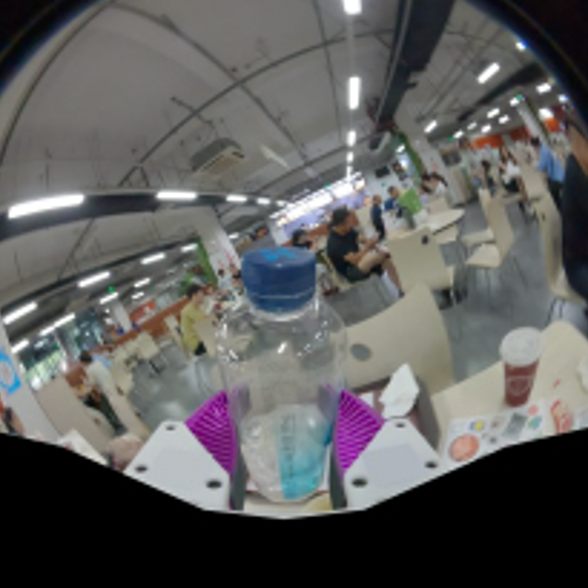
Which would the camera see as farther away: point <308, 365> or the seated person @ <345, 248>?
seated person @ <345, 248>
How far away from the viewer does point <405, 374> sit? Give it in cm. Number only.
48.6
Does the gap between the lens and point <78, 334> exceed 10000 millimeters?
Nope
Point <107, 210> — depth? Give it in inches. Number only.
113.0
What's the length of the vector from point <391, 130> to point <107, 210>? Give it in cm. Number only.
662.9
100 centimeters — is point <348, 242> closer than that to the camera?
Nope
